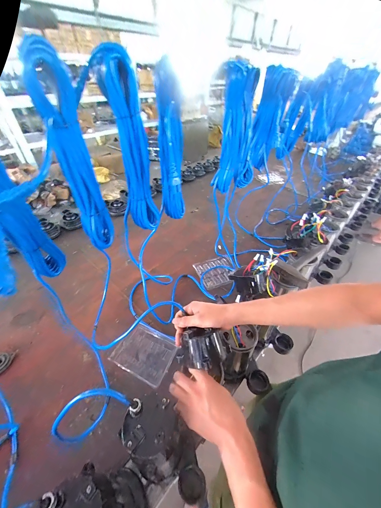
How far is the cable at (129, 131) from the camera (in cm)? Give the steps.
Endpoints: (103, 43), (154, 228)
Real size ≈ 39.9 cm
Size in pixels = √((154 − 103)² + (228 − 43)²) = 192 px
Focal length ≈ 210 px
Depth = focal length × real size ÷ size in pixels = 210 × 39.9 ÷ 192 = 43.6 cm
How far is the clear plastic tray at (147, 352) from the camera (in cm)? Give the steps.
Endpoints: (119, 341), (168, 371)
Real size ≈ 17.4 cm
Size in pixels = √((168 − 119)² + (371 − 341)²) = 57 px
Depth = focal length × real size ÷ size in pixels = 210 × 17.4 ÷ 57 = 64.1 cm
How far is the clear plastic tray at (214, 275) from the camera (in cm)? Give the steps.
Endpoints: (196, 273), (230, 262)
Real size ≈ 15.3 cm
Size in pixels = √((230 − 196)² + (273 − 262)²) = 36 px
Depth = focal length × real size ÷ size in pixels = 210 × 15.3 ÷ 36 = 89.2 cm
